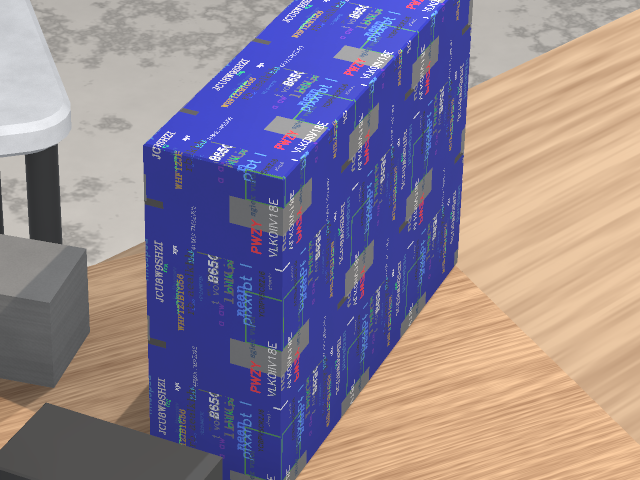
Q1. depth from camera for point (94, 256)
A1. 2.61 metres

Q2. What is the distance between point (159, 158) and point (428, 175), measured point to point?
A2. 0.19 metres

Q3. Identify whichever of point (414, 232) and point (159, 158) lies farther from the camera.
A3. point (414, 232)

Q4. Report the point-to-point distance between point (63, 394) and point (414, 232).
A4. 0.18 metres

